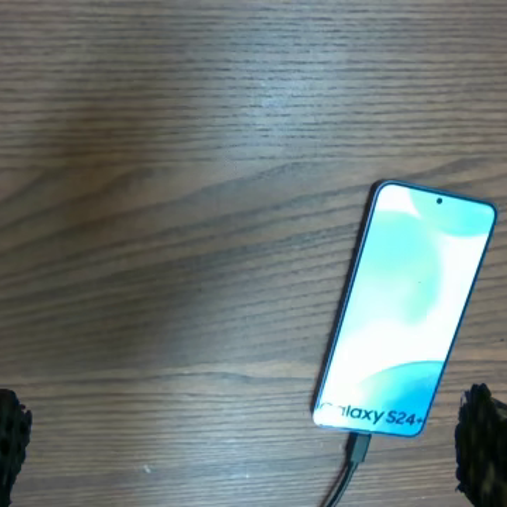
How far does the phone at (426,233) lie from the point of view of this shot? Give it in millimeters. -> It's roughly 262mm from the lens.
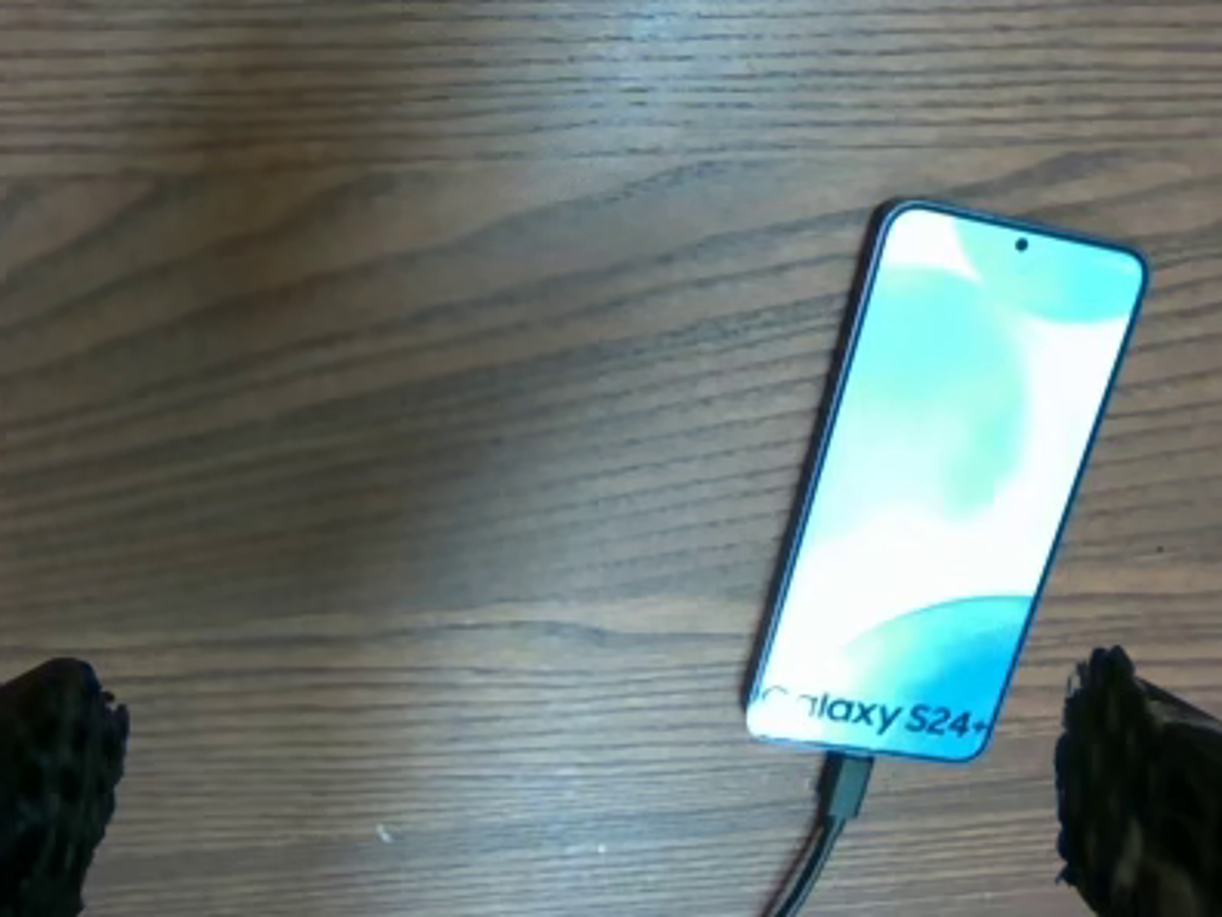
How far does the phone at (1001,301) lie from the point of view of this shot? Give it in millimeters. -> It's roughly 261mm from the lens.
